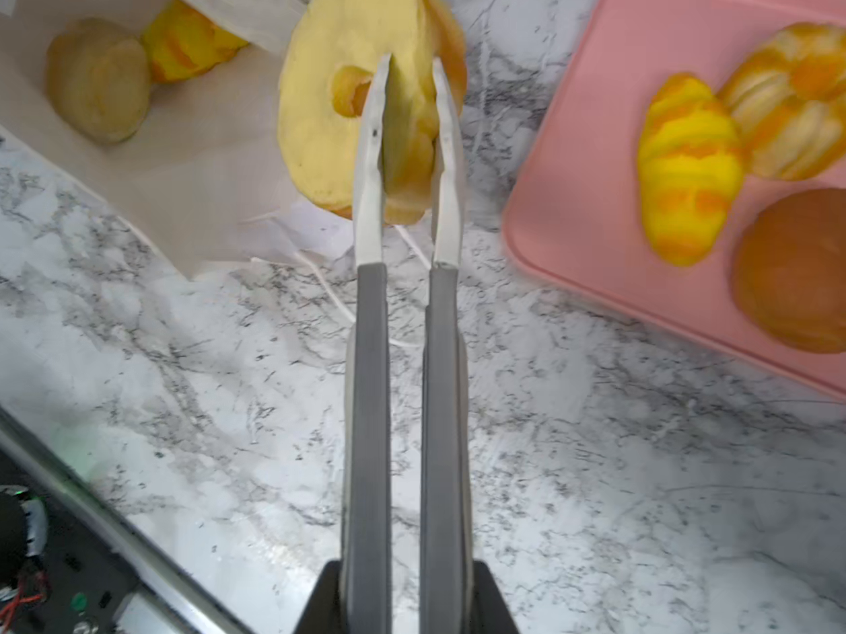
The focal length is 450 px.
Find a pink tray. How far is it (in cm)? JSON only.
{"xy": [675, 18], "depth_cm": 35.3}
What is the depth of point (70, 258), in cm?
38.1
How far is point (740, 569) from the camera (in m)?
0.261
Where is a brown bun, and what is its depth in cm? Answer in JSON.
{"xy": [832, 256], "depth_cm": 25.1}
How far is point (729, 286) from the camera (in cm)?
29.9
